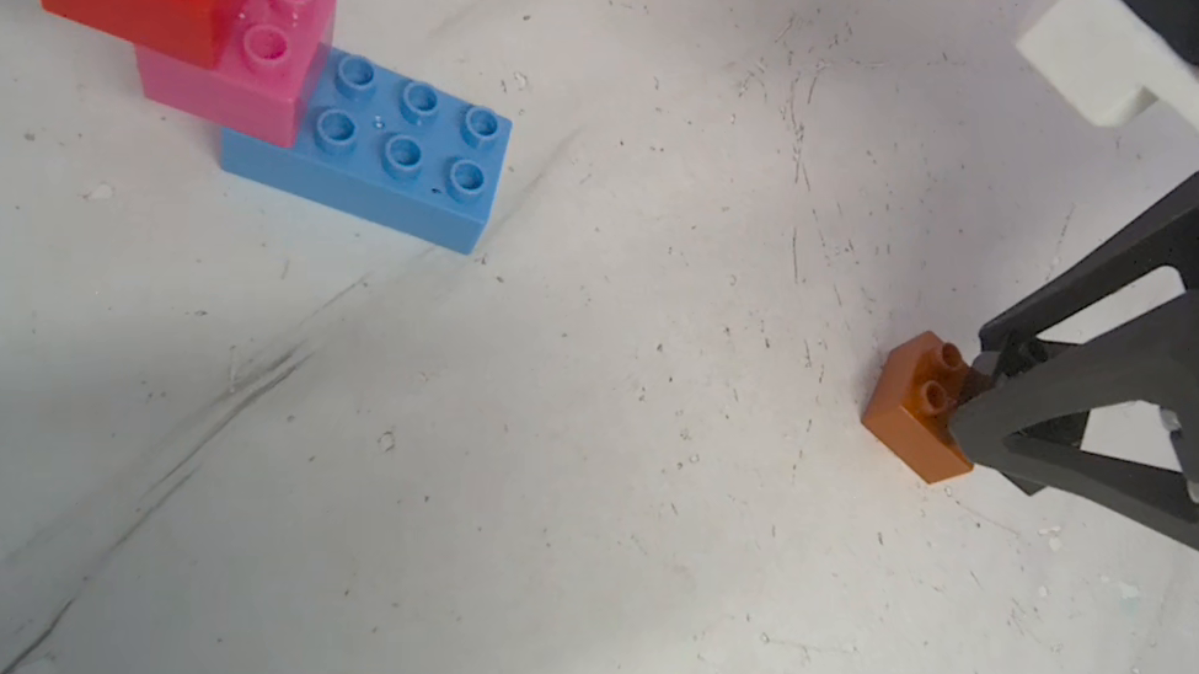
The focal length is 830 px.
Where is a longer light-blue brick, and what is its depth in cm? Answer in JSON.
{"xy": [387, 169], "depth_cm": 20.1}
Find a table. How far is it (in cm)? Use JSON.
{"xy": [542, 590], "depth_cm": 20.3}
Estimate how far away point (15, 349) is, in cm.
17.3
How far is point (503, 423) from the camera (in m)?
0.21
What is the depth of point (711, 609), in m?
0.22
